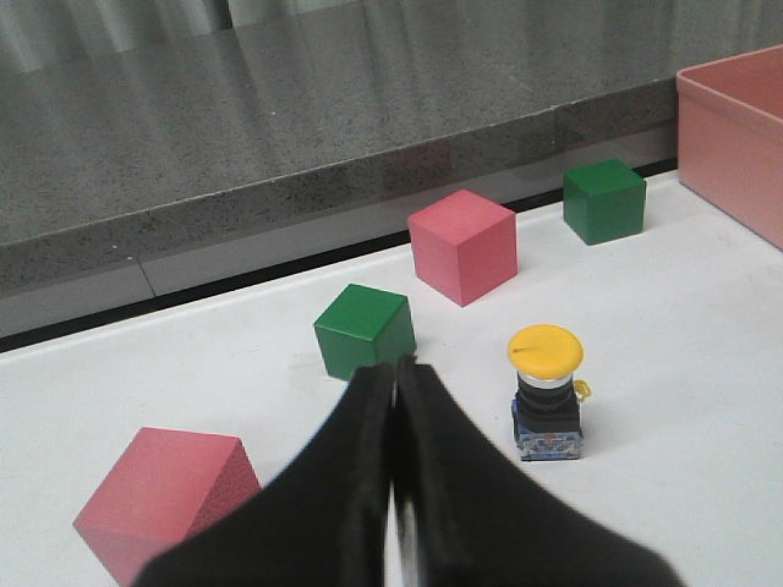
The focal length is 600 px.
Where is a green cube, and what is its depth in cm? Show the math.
Pixel: (365, 329)
Endpoints: (319, 341), (410, 312)
Size in the image = √((410 - 319)² + (341 - 312)²) = 96 px
Actual size ≈ 6.5 cm
Distance = focal length · actual size / size in the image = 600 · 6.5 / 96 = 40.6 cm
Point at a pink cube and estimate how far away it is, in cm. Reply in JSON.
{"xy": [463, 235], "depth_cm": 44.4}
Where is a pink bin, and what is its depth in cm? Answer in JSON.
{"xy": [729, 149], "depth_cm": 47.6}
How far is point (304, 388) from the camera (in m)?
0.425
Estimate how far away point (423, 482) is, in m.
0.076
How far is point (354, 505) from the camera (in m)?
0.068
